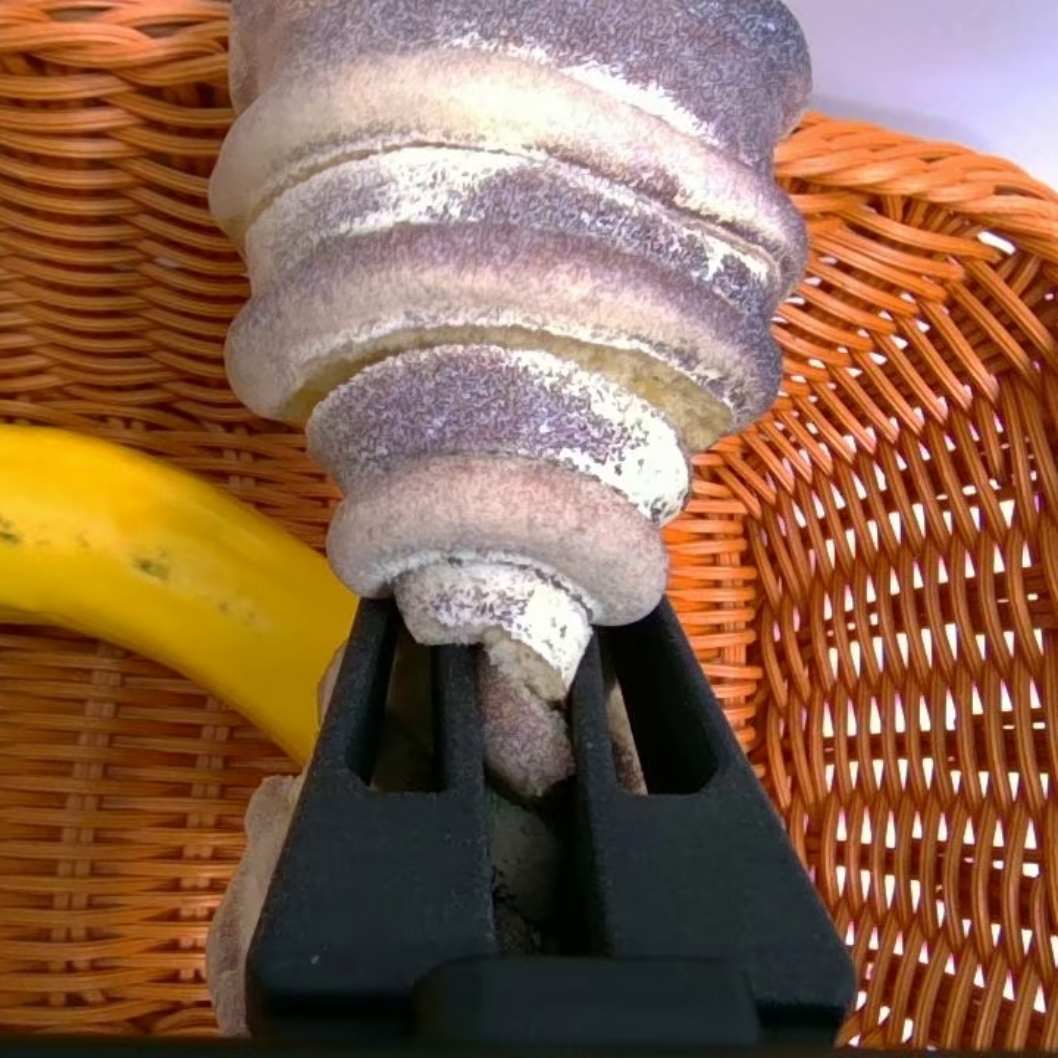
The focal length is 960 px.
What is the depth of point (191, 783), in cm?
18.5
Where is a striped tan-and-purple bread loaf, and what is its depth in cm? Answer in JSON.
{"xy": [510, 218], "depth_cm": 8.5}
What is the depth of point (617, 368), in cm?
8.6
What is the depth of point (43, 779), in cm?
17.8
